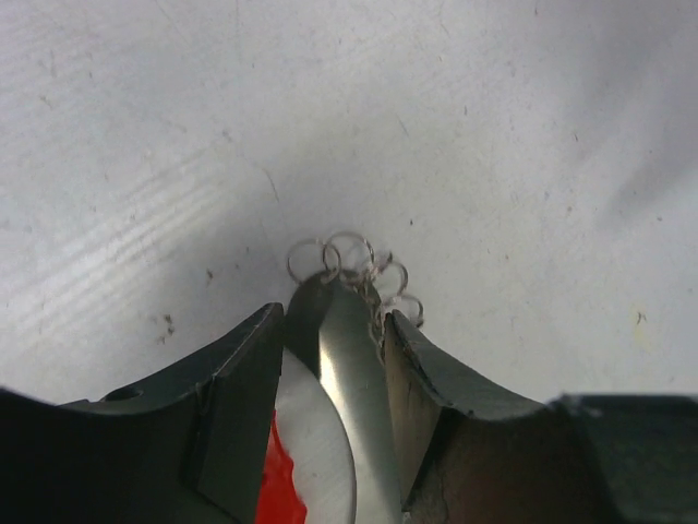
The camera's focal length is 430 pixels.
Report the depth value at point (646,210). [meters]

Approximately 0.254 m.

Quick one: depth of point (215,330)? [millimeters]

It's roughly 176 mm from the lens.

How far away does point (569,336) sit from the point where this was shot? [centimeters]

Depth: 23.9 cm.

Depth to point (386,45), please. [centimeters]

Around 19.5 cm.

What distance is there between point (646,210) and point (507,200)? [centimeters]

Somewhere around 10.2 cm.

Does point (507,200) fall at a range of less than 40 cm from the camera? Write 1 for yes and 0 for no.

1

